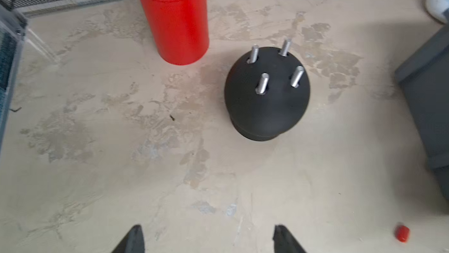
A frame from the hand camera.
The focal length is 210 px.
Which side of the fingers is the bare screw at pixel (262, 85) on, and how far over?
right by 5.8 centimetres
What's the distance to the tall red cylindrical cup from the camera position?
29.7 centimetres
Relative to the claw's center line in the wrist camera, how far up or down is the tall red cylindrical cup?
up by 8.4 centimetres
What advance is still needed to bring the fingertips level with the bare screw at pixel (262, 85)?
16.8 centimetres
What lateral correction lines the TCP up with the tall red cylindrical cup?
left by 5.2 centimetres
